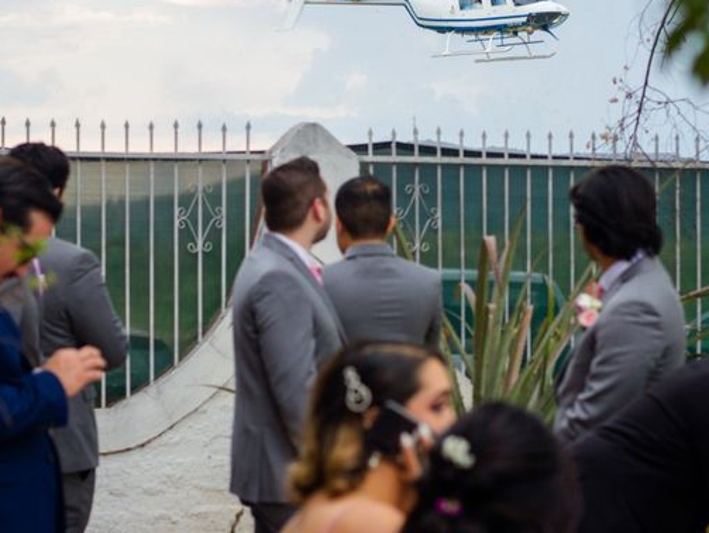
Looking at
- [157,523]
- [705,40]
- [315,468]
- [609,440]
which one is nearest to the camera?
[705,40]

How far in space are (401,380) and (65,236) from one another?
5.41 metres

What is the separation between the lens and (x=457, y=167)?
8609 millimetres

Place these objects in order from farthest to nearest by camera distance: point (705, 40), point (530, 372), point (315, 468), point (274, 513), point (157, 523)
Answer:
point (157, 523)
point (530, 372)
point (274, 513)
point (315, 468)
point (705, 40)

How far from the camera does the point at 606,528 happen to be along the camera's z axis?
152 inches

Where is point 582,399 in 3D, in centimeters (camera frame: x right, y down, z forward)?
(62, 36, 431)

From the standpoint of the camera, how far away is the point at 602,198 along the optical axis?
14.3ft

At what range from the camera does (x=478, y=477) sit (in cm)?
259

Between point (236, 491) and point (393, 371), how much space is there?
1855 mm

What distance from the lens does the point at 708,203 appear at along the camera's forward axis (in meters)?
9.26

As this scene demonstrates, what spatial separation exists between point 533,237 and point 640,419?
5.05 m

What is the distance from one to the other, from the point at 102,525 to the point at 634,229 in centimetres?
437

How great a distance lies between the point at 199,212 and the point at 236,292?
3566 millimetres

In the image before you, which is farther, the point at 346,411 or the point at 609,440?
the point at 609,440

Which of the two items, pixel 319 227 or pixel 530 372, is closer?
pixel 319 227

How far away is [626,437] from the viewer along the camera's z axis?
3892 millimetres

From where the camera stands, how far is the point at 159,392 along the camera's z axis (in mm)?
8069

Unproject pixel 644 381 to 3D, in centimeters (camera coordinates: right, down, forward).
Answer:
(79, 31, 428)

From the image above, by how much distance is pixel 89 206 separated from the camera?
26.8ft

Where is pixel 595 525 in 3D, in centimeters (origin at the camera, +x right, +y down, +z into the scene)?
(59, 63, 386)

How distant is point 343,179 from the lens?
812 cm

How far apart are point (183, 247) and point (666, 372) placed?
4329mm

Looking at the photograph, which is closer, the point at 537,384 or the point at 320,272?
the point at 320,272
